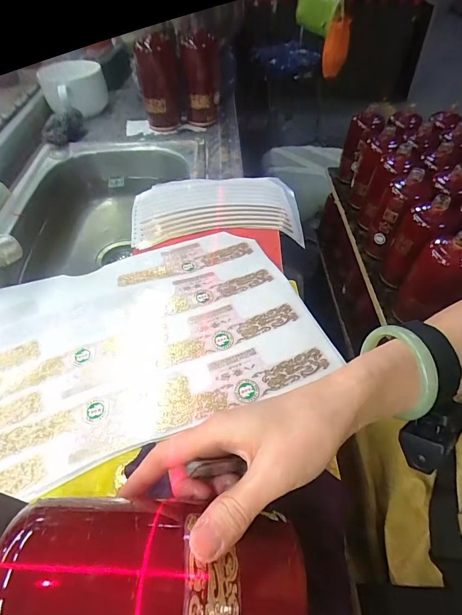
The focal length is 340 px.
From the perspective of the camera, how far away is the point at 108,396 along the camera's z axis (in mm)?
347

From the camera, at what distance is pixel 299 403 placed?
21.3 centimetres

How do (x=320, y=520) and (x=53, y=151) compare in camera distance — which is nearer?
(x=320, y=520)

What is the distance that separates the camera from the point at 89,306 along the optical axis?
1.377 feet

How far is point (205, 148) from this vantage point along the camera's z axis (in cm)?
70.2

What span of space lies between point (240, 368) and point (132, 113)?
2.552ft

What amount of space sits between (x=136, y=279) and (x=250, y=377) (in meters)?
0.208

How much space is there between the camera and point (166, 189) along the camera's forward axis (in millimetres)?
590

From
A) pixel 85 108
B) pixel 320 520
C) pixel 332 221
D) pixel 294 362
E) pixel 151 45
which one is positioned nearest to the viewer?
pixel 320 520

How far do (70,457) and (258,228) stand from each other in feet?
1.271

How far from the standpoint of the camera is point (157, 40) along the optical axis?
63.7 cm

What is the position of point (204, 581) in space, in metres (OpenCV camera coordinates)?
(-0.014, 0.138, 0.170)

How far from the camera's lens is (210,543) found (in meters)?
0.175

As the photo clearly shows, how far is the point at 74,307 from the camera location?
418mm

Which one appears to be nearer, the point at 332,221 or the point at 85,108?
the point at 85,108

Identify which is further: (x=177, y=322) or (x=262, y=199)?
(x=262, y=199)

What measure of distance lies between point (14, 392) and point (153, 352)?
0.148 metres

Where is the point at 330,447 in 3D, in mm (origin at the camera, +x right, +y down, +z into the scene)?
(58, 82, 196)

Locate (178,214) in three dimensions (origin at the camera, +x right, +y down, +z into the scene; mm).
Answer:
(-86, -151, 546)

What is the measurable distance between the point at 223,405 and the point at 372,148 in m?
0.711

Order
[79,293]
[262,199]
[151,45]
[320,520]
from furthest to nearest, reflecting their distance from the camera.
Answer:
[151,45]
[262,199]
[79,293]
[320,520]

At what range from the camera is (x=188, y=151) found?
69.7 centimetres

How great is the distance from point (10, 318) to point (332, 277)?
0.868 meters
